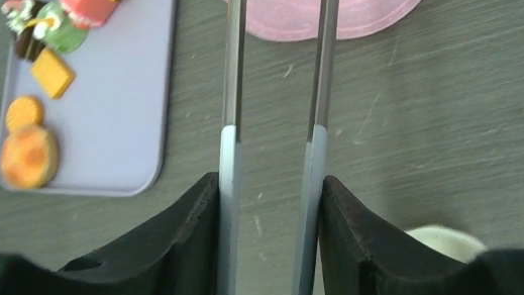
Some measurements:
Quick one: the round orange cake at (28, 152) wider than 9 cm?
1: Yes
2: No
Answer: 2
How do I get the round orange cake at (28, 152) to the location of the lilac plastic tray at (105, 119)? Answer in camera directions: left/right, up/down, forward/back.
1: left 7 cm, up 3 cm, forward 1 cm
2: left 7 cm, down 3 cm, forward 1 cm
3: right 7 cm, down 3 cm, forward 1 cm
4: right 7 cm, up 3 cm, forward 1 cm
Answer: 4
